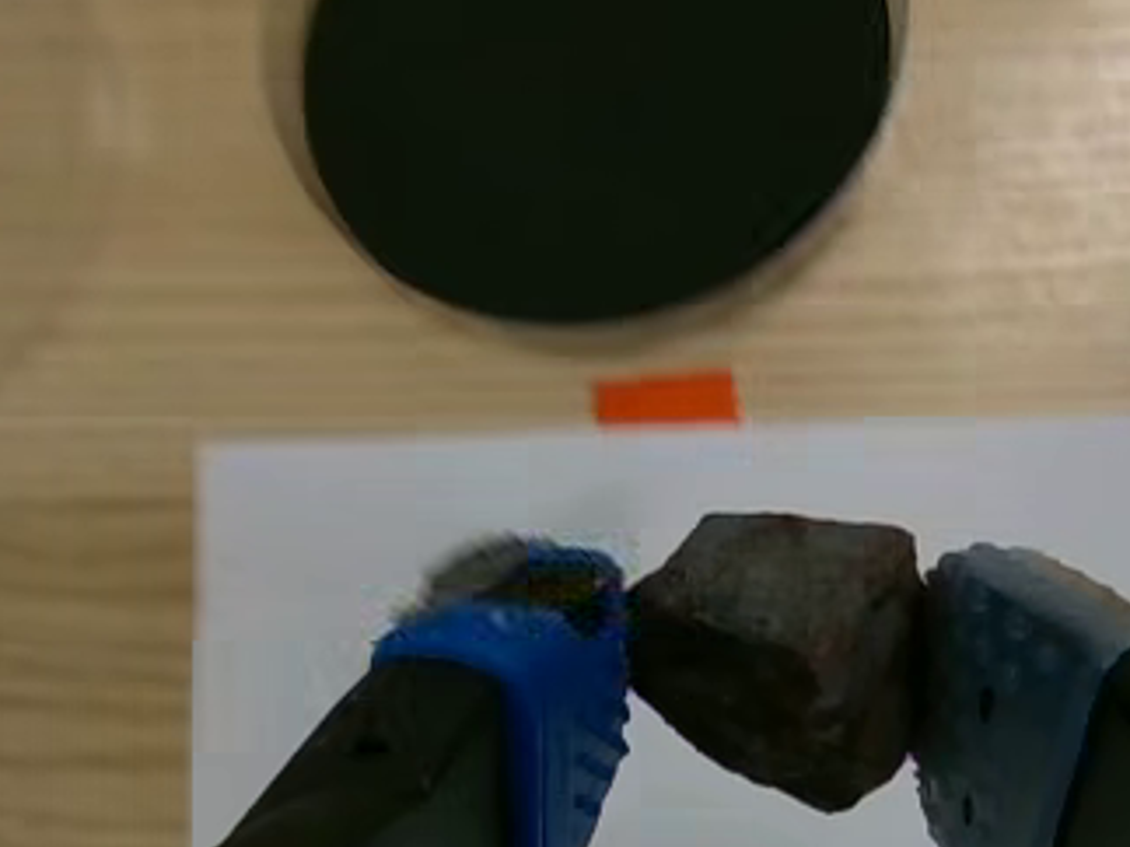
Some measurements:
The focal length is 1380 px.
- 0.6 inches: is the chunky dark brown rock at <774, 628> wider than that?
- yes
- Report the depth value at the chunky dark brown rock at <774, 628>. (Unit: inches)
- 4.8 inches
